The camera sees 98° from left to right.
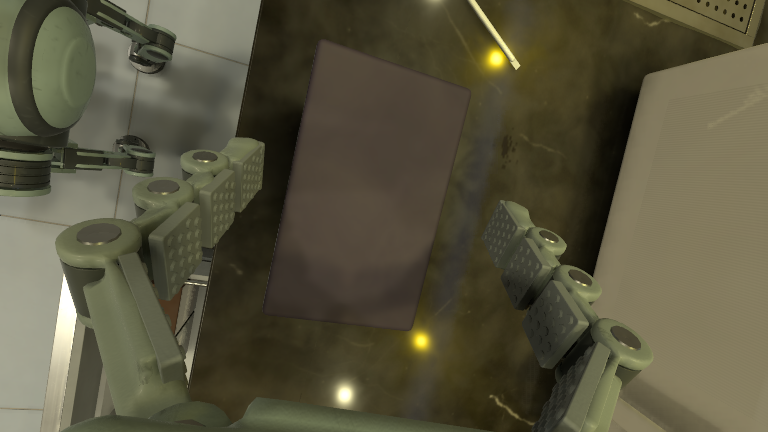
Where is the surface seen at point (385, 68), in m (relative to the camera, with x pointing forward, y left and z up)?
(0.147, -0.001, 0.065)

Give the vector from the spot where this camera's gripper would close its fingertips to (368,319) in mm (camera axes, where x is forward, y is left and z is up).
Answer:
(14, 6, -59)

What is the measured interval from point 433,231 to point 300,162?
71 millimetres

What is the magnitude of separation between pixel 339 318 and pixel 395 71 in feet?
0.38

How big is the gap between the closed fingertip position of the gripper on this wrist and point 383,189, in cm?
0.7

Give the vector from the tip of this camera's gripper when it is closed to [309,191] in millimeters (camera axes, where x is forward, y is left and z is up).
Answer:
(-2, 32, 3)

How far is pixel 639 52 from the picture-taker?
37.9 centimetres

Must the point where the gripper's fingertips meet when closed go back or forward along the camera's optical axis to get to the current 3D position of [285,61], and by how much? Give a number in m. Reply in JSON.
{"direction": "forward", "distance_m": 0.142}

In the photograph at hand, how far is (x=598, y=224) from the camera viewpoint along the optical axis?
1.316ft

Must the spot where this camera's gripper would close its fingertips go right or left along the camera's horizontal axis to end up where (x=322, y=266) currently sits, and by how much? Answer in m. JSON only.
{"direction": "left", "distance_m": 0.027}

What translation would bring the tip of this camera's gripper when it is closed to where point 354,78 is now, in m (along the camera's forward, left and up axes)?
(-0.005, 0.012, 0.052)

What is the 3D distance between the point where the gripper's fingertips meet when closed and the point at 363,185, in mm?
11

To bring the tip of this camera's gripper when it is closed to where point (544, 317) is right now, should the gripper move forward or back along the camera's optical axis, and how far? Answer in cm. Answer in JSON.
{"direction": "back", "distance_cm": 4.2}

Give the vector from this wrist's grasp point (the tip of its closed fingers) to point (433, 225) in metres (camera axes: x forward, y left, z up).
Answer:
(0.015, -0.026, -0.013)

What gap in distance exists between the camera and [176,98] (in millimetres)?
1017

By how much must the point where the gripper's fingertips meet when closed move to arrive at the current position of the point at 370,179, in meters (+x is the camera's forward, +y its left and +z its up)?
(0.004, 0.005, 0.009)

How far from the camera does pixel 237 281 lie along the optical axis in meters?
0.31

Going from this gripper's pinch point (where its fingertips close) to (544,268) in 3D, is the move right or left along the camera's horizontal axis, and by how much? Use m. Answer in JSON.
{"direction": "right", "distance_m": 0.056}

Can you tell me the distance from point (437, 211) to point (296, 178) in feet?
0.23

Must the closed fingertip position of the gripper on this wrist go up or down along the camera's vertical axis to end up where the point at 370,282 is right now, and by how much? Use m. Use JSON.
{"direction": "down", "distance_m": 0.040}
